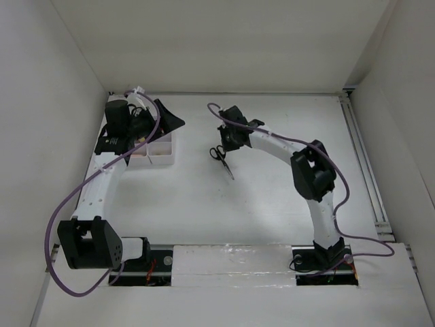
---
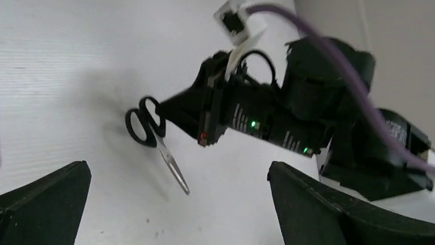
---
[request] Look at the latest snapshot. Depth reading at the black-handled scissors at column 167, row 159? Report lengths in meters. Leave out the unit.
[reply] 0.445
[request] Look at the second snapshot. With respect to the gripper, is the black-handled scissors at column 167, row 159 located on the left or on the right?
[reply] left
